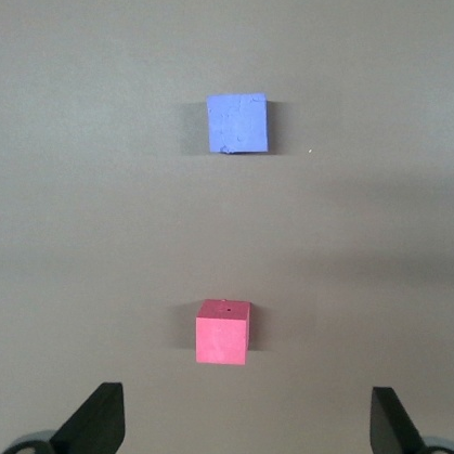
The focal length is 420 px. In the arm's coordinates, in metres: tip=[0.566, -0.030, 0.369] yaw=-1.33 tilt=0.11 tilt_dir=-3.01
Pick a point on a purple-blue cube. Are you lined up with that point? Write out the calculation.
Purple-blue cube: at (235, 114)
Going straight down, the gripper lands at: (269, 242)
Offset right in the image ≈ -0.031 m
Offset up in the image ≈ 0.148 m
Image right, in the arm's axes = (cos(yaw), sin(yaw)) = (cos(-1.33), sin(-1.33)) = (0.238, -0.971)
Image up, in the arm's axes = (-sin(yaw), cos(yaw)) = (0.971, 0.238)
Move = offset right · image right + offset up · image up = -0.031 · (0.238, -0.971) + 0.148 · (0.971, 0.238) = (0.136, 0.065) m
New position = tip + move = (0.566, -0.030) + (0.136, 0.065) = (0.702, 0.035) m
Length of the move = √(0.136² + 0.065²) = 0.151 m
Lined up (within 0.02 m)? 0.151 ≥ 0.02, so no
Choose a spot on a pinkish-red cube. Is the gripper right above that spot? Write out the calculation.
Pinkish-red cube: at (221, 318)
Going straight down, the gripper lands at: (269, 242)
Offset right in the image ≈ -0.057 m
Offset up in the image ≈ -0.082 m
Image right, in the arm's axes = (cos(yaw), sin(yaw)) = (cos(-1.33), sin(-1.33)) = (0.238, -0.971)
Image up, in the arm's axes = (-sin(yaw), cos(yaw)) = (0.971, 0.238)
Move = offset right · image right + offset up · image up = -0.057 · (0.238, -0.971) + (-0.082) · (0.971, 0.238) = (-0.093, 0.036) m
New position = tip + move = (0.566, -0.030) + (-0.093, 0.036) = (0.473, 0.006) m
Length of the move = √((-0.093)² + 0.036²) = 0.100 m
Lined up (within 0.02 m)? 0.100 ≥ 0.02, so no
